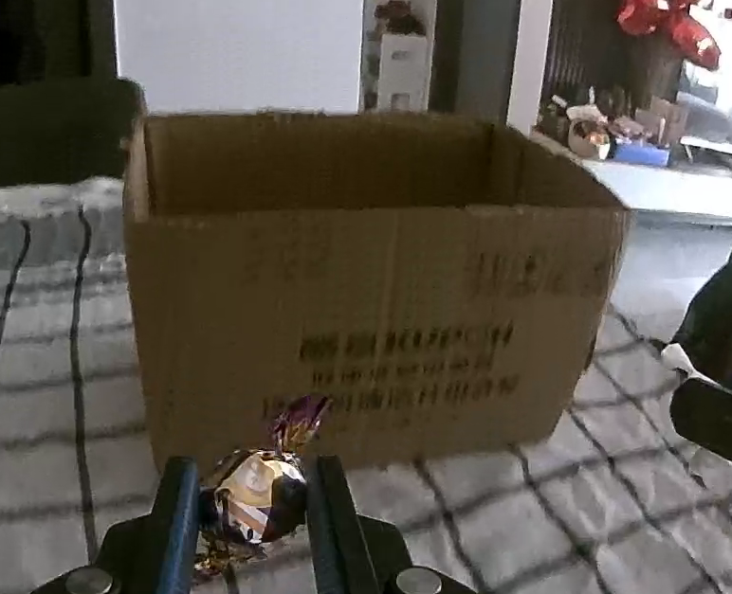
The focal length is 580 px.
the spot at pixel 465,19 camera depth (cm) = 313.9
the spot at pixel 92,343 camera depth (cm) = 36.5
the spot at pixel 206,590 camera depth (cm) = 22.9
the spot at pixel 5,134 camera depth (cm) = 60.8
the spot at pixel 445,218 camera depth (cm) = 22.8
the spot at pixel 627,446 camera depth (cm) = 34.1
